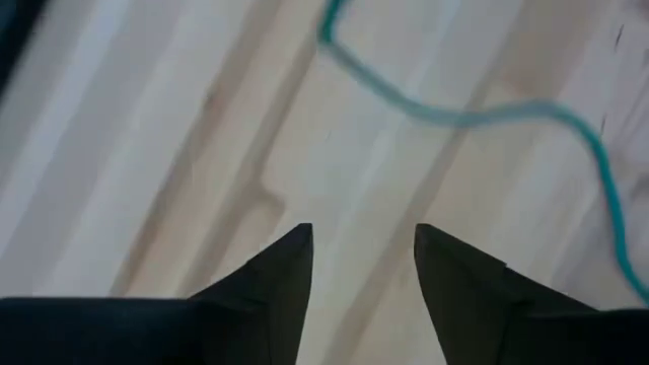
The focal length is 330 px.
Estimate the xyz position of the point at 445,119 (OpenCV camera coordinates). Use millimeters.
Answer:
(82, -46, 228)

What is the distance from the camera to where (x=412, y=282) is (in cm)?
22.6

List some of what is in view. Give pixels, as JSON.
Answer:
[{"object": "cord", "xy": [477, 115]}]

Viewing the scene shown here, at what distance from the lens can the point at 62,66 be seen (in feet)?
0.800

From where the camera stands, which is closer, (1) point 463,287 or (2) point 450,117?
(1) point 463,287

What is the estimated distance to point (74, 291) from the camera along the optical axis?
24.1 cm

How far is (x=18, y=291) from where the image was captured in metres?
0.243

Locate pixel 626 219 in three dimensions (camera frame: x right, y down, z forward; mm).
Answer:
(201, 23, 219)

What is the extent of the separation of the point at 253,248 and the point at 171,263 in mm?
61

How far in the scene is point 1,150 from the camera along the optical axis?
0.246 meters

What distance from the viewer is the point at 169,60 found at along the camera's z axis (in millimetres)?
239

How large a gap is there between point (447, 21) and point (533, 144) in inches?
4.10

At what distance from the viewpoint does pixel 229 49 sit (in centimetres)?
23.7

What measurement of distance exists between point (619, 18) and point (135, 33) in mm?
342

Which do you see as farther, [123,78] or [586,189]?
[123,78]

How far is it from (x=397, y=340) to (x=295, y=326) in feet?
0.558

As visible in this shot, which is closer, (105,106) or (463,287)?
(463,287)

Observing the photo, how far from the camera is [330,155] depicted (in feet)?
0.760
